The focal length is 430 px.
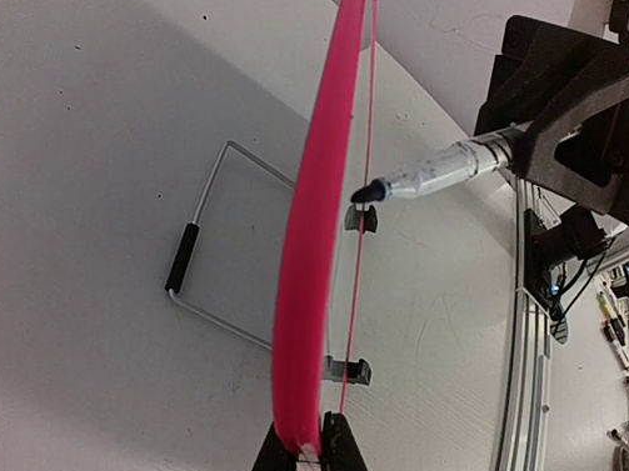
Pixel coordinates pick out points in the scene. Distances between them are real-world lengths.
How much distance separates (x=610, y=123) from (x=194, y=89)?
34.9 centimetres

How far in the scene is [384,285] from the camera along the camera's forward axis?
42.0cm

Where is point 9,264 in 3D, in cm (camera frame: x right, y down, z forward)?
(-19.2, 2.1, 22.1)

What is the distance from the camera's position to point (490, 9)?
23.40 inches

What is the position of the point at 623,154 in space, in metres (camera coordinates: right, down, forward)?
(0.122, -0.030, 0.135)

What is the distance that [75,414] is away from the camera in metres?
0.212

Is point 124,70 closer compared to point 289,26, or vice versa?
point 124,70

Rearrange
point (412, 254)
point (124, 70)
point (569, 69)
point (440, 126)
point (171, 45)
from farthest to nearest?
point (440, 126) > point (412, 254) > point (171, 45) > point (124, 70) > point (569, 69)

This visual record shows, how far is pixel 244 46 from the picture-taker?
0.452m

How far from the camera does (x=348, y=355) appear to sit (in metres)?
0.353

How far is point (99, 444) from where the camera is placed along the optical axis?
0.697 ft

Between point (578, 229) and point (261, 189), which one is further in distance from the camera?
point (578, 229)

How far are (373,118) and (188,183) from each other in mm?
304

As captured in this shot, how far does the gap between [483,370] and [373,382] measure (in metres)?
0.186

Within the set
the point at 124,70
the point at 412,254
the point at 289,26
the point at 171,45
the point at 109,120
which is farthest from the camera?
the point at 289,26

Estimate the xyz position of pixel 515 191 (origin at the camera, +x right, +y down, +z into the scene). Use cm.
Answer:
(39.1, -8.1, 76.1)

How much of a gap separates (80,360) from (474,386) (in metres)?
0.400

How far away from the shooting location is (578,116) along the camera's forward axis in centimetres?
10.9

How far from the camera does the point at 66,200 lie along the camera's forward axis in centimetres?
26.2

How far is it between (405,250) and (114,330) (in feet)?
1.046

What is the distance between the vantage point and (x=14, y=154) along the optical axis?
0.811 ft

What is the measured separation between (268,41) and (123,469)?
46.9cm

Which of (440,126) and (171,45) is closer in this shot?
(171,45)
